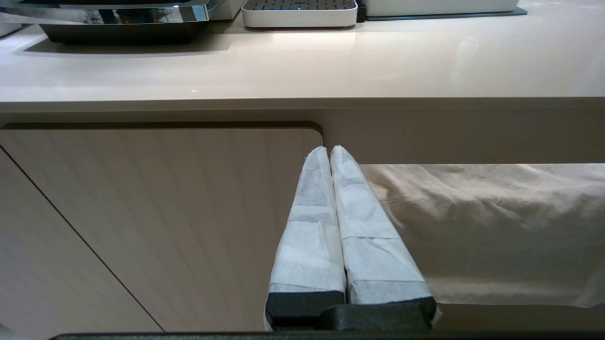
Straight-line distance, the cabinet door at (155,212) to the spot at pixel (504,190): 69cm.
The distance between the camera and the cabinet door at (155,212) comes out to 46cm.
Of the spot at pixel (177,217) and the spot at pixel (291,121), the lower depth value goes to the spot at pixel (291,121).
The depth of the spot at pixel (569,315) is 75cm.
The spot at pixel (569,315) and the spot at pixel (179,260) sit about 93cm from each other.
